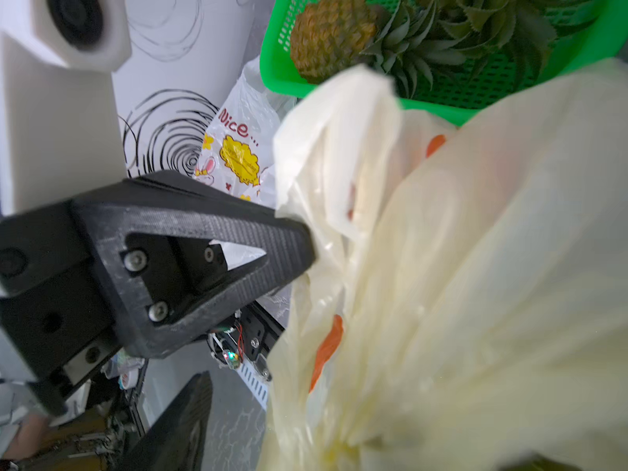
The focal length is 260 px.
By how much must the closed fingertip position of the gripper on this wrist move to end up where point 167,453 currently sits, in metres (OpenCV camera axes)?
(-0.025, -0.002, -0.036)

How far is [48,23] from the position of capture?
72 millimetres

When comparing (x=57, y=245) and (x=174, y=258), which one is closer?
(x=57, y=245)

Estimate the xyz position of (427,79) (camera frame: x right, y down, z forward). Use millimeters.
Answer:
(111, -146, 278)

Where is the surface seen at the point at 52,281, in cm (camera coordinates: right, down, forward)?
(-8.9, 1.4, 7.9)

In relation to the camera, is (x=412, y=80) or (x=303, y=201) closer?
(x=303, y=201)

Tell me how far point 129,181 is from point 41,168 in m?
0.028

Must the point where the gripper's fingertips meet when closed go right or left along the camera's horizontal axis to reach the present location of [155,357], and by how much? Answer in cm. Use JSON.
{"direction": "left", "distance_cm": 5.3}

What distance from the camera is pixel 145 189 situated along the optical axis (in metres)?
0.088

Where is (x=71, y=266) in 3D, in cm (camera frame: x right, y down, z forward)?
(-8.5, 1.0, 8.3)

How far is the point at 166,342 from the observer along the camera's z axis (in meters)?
0.097

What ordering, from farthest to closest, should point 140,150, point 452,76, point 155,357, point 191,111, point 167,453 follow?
point 191,111, point 140,150, point 452,76, point 155,357, point 167,453

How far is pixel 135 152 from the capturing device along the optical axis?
0.558 m

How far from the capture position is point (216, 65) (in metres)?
0.622

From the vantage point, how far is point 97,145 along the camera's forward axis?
100 millimetres

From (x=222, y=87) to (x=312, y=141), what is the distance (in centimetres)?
71.3

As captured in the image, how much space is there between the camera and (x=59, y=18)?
0.243 feet

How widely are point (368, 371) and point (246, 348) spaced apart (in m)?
0.452

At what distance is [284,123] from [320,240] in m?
0.033

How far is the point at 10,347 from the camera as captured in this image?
0.071 m

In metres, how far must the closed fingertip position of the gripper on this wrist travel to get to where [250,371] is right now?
0.427

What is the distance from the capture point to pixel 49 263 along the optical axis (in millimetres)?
74

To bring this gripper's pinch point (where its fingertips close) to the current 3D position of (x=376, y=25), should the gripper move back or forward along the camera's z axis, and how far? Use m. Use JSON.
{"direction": "forward", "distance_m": 0.201}

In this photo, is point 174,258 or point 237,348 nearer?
point 174,258

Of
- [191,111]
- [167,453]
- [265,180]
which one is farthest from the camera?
[191,111]

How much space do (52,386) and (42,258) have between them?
0.144ft

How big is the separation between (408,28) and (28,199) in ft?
1.053
